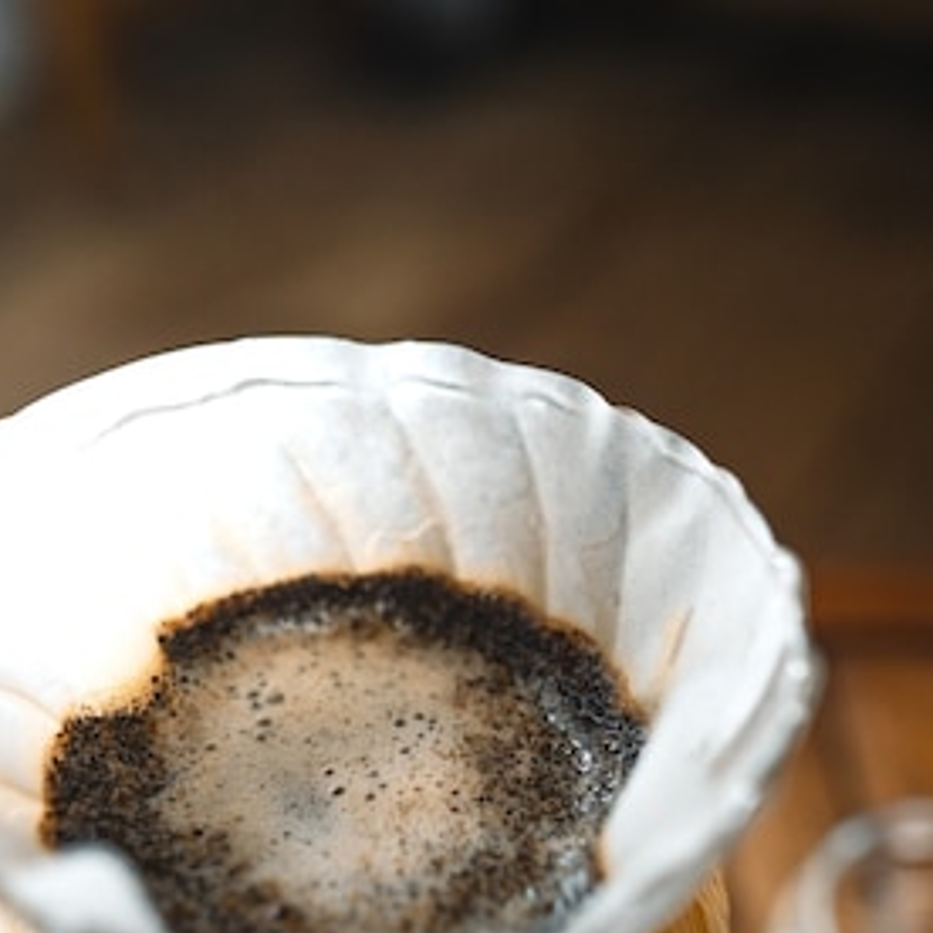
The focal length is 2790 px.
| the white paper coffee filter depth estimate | 35.2 cm |
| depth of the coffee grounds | 33.6 cm |
